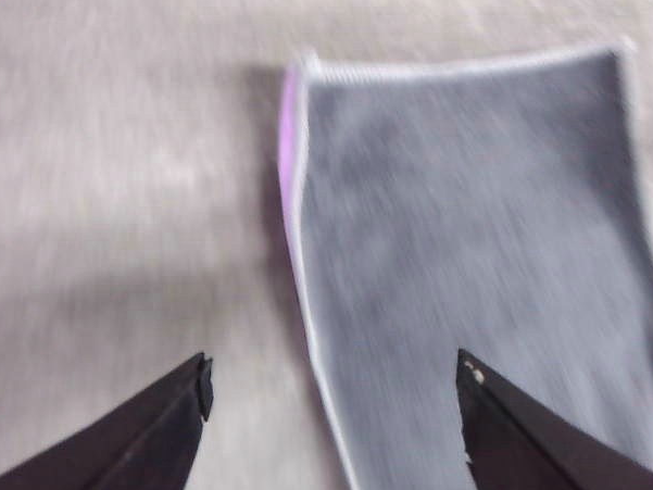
Can you tell me whether the point at [435, 8] or the point at [266, 375] is closer to the camera?
=> The point at [266, 375] is nearer.
Can you tell me whether the point at [362, 198] or the point at [574, 318] is closer to the camera?
=> The point at [362, 198] is nearer.
Can you tell me whether the point at [73, 335] or the point at [455, 13] is closer to the camera?
=> The point at [73, 335] is nearer.
How far is the point at [406, 372] from me, looking through this camera?
=> It's roughly 21 cm from the lens.
What's the length of the vector from the point at [455, 13] to the point at [266, 375]?
=> Close to 22 cm.
